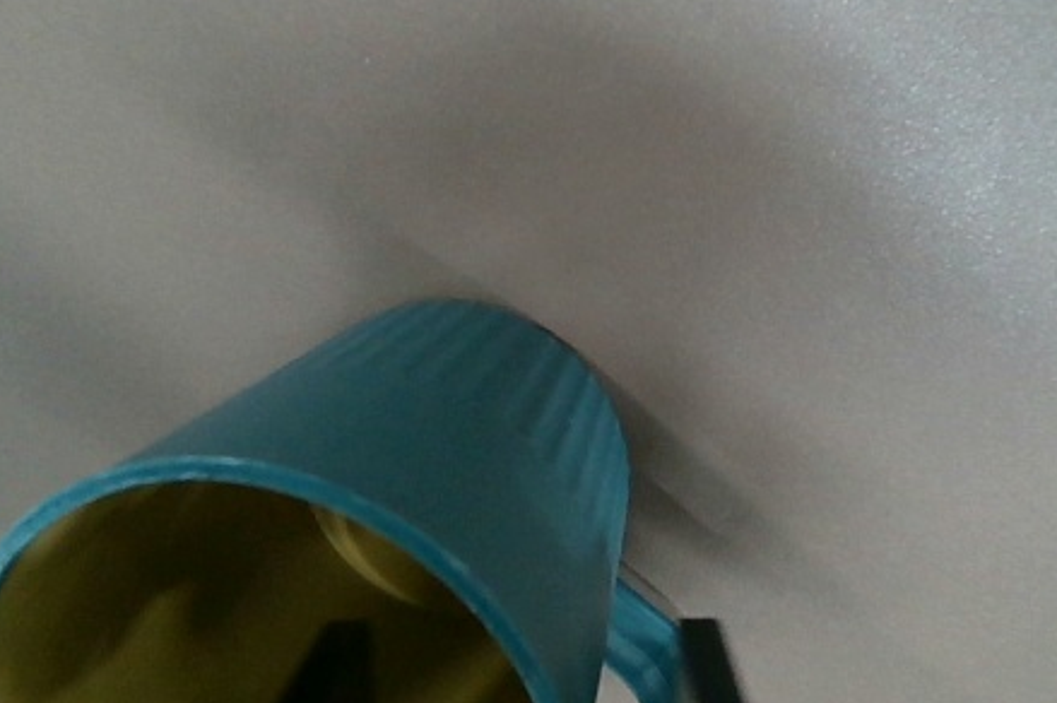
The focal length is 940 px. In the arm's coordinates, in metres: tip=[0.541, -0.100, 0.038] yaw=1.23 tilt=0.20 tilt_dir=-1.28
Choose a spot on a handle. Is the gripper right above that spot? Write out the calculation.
Handle: pixel (644, 639)
Going straight down, the gripper lands at: (563, 551)
Offset right in the picture ~ 0.018 m
Offset up in the picture ~ -0.017 m
Picture right, in the arm's axes = (cos(yaw), sin(yaw)) = (cos(1.23), sin(1.23)) = (0.334, 0.942)
Picture up, in the arm's axes = (-sin(yaw), cos(yaw)) = (-0.942, 0.334)
Move = offset right * picture right + offset up * picture up = 0.018 * (0.334, 0.942) + (-0.017) * (-0.942, 0.334) = (0.022, 0.011) m
Goal = tip + move = (0.541, -0.100) + (0.022, 0.011) = (0.563, -0.089) m
Length of the move = sqrt(0.022**2 + 0.011**2) = 0.025 m
Lined up (within 0.02 m)? 0.025 >= 0.02, so no
